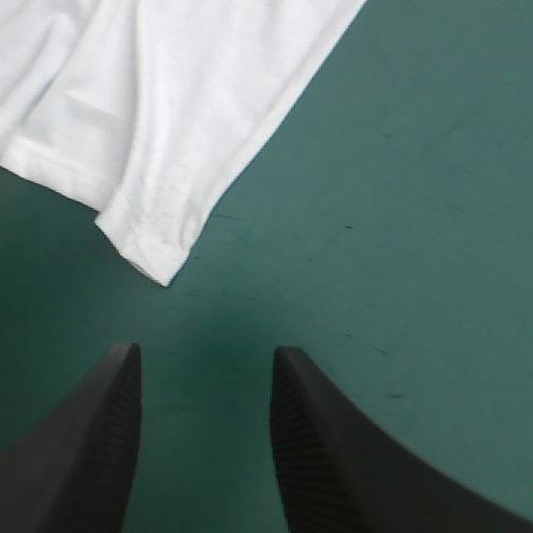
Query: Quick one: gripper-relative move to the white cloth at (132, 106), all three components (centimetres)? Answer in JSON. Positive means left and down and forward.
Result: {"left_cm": 4.1, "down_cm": -3.4, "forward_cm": 22.0}
